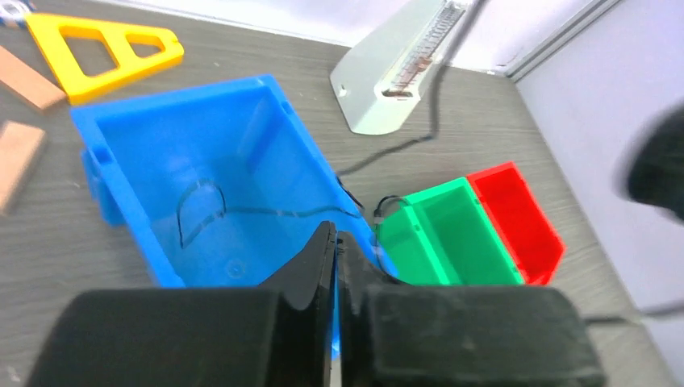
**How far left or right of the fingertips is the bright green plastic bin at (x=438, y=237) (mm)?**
Probably 133 millimetres to the right.

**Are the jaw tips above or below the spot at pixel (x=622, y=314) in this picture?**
In the picture, the jaw tips are above the spot at pixel (x=622, y=314).

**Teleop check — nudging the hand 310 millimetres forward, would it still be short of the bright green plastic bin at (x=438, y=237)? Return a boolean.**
false

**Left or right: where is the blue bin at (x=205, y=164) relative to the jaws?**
From what I can see, left.

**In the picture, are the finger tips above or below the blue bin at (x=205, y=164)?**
In the picture, the finger tips are below the blue bin at (x=205, y=164).

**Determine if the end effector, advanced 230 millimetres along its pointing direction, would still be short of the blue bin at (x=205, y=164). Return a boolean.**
false

